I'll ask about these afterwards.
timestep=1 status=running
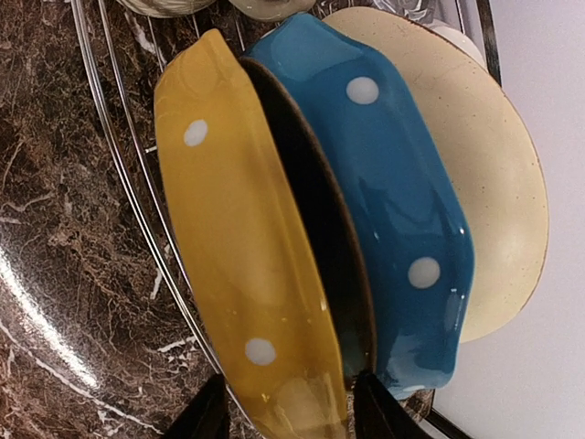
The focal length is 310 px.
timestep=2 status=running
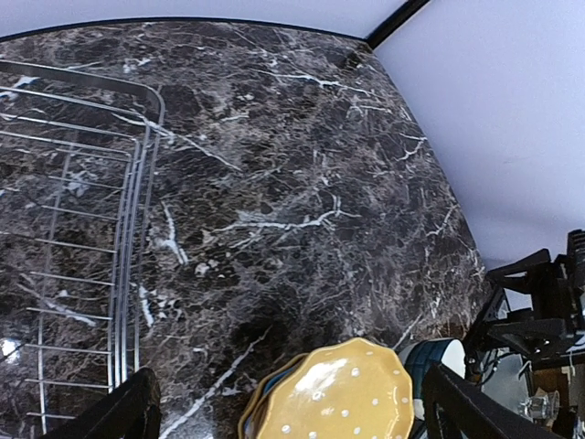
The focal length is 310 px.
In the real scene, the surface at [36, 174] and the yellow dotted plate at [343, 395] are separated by 15 inches, point to point.
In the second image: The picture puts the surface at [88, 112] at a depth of 12 inches.
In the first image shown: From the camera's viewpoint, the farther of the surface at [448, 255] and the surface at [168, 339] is the surface at [168, 339].
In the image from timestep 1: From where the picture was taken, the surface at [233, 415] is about 12 inches away.
